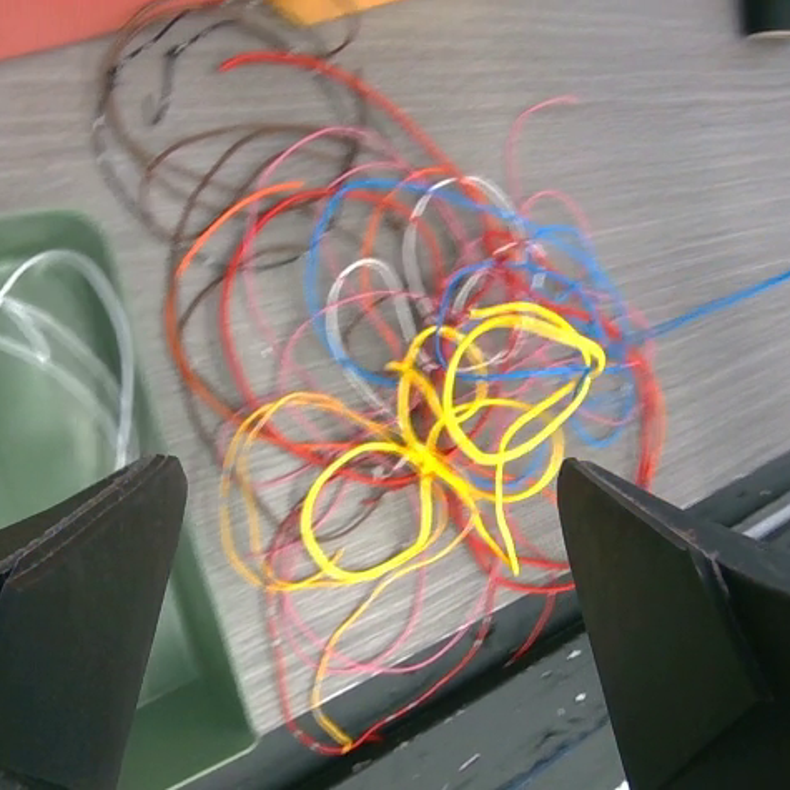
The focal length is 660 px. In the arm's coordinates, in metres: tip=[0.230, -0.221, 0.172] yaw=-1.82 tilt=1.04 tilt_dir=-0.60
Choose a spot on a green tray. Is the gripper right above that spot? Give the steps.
Green tray: at (192, 727)
Where the gripper would land: (191, 456)
Offset right in the image ~ -0.008 m
Offset up in the image ~ -0.102 m
Image right, in the arm's axes = (cos(yaw), sin(yaw)) = (cos(-1.82), sin(-1.82)) = (-0.247, -0.969)
Image up, in the arm's axes = (-sin(yaw), cos(yaw)) = (0.969, -0.247)
Move = offset right * image right + offset up * image up = -0.008 * (-0.247, -0.969) + (-0.102) * (0.969, -0.247) = (-0.097, 0.033) m
Target = tip + move = (0.230, -0.221) + (-0.097, 0.033) = (0.133, -0.188) m
Length of the move = sqrt((-0.097)**2 + 0.033**2) = 0.102 m
Lined up (within 0.02 m)? 0.102 >= 0.02, so no
